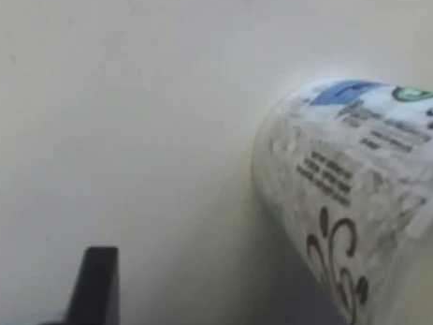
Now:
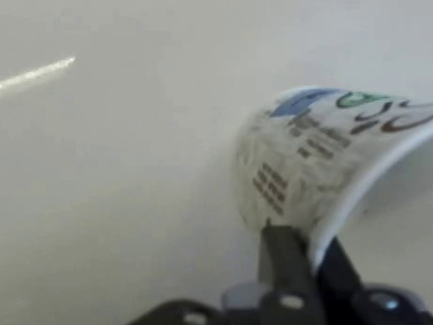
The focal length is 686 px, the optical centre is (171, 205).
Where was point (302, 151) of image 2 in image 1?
moved
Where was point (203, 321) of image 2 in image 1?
on the gripper
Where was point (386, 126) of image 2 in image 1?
moved
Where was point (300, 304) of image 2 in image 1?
on the gripper
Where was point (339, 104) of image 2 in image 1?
moved
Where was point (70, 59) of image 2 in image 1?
out of view
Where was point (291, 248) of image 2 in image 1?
on the gripper
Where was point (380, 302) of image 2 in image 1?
on the gripper
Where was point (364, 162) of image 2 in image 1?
moved
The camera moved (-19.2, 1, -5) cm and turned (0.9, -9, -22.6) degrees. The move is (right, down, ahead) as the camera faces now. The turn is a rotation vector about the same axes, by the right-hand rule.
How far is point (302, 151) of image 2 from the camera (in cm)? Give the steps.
Same point in image 1: it moved, so can't triangulate
Depth ≈ 18.6 cm
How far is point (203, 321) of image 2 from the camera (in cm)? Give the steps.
Same point in image 1: it moves with the camera, so can't triangulate
Depth ≈ 12.0 cm
